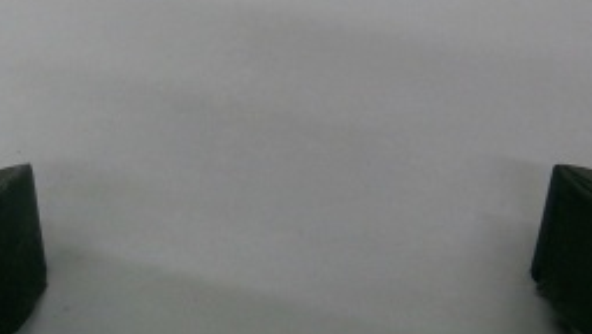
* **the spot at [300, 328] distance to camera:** 3.8 in
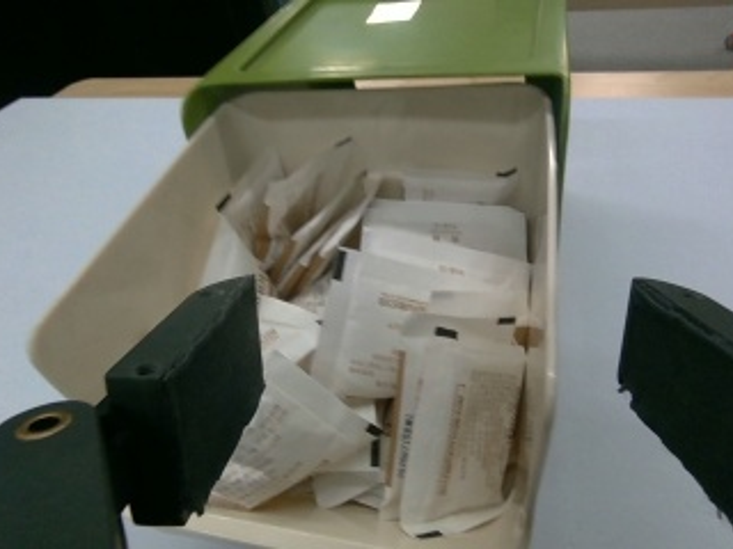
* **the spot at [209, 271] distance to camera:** 7.6 in
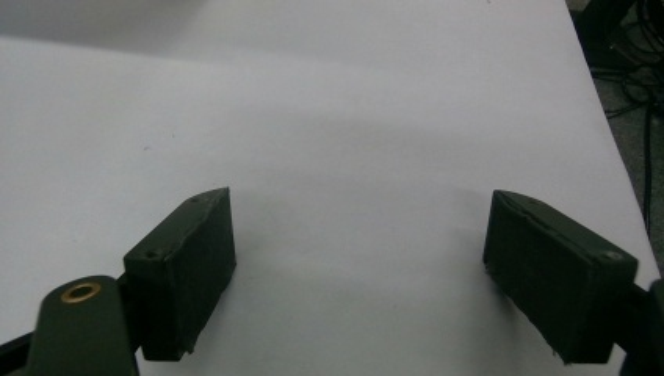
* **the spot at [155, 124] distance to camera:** 5.2 in
